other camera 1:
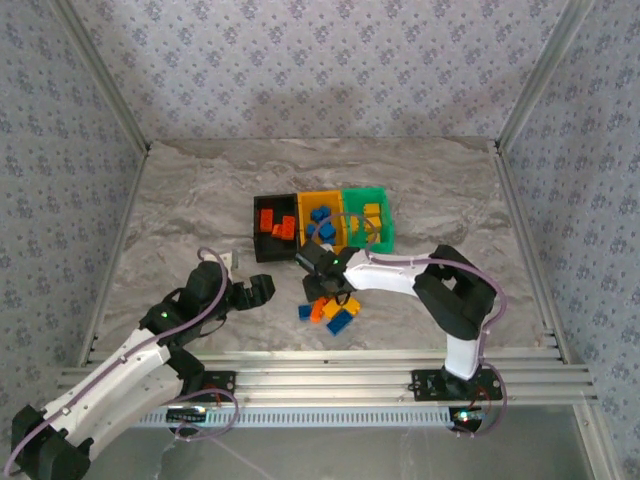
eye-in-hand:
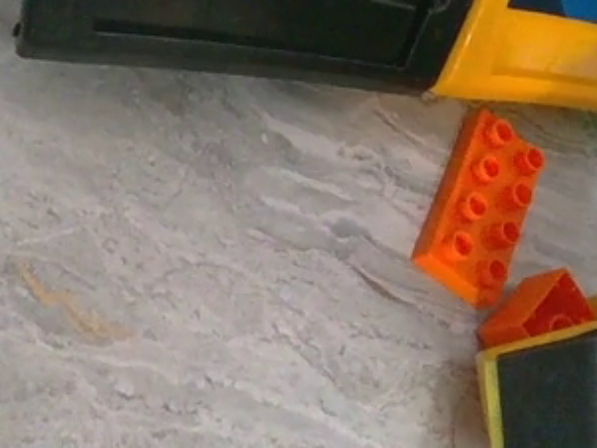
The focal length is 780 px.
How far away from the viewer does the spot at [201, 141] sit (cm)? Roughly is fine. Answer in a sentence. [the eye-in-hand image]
That's 23cm.
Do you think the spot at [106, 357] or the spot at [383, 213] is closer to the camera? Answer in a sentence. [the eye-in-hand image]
The spot at [106, 357] is closest.
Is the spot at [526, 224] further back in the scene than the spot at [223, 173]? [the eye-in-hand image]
Yes
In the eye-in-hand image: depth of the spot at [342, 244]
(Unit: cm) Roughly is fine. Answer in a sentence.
I'd estimate 24cm.
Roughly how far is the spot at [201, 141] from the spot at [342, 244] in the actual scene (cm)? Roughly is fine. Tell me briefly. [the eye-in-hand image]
Close to 5cm.
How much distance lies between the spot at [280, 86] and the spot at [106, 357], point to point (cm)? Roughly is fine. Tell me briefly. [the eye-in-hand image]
Somewhere around 10cm.
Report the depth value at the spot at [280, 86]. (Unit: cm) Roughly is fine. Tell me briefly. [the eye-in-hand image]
Approximately 25cm.
